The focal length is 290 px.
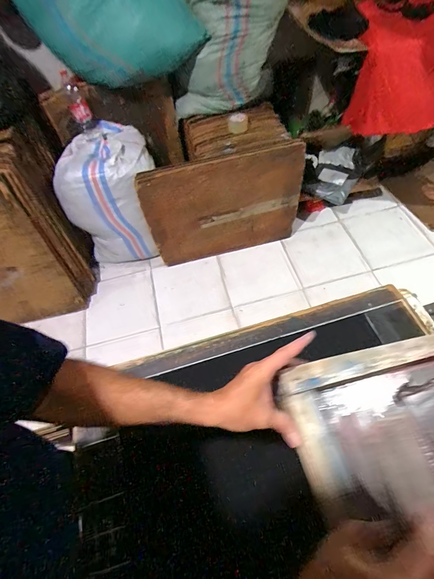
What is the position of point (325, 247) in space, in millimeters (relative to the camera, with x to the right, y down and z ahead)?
(661, -258, 1801)

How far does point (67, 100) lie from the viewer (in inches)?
53.68

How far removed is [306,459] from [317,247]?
1585mm

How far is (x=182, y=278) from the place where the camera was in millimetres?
1707

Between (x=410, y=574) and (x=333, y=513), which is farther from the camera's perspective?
(x=333, y=513)

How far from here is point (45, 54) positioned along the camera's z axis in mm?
1358

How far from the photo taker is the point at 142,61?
1.387 meters

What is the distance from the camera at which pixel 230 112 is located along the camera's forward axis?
5.034 feet

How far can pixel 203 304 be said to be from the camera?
5.330ft

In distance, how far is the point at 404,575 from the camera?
246 millimetres

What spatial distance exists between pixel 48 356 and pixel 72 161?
4.370ft

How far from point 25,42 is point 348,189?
70.89 inches

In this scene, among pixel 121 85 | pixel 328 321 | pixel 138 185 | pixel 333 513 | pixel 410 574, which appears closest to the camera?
pixel 410 574

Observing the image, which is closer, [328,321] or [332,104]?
[328,321]

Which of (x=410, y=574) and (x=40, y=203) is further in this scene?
(x=40, y=203)

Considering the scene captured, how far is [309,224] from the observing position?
1882 millimetres

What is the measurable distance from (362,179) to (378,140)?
216 mm

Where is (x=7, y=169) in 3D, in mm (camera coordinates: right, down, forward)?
(-838, -481, 1182)

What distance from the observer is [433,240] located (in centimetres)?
172.3

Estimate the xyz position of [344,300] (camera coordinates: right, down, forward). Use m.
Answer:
(0.307, 0.027, 0.711)

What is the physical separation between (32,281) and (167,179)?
33.50 inches

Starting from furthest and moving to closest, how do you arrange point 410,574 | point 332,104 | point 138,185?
1. point 332,104
2. point 138,185
3. point 410,574

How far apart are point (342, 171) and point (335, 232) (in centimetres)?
36.1
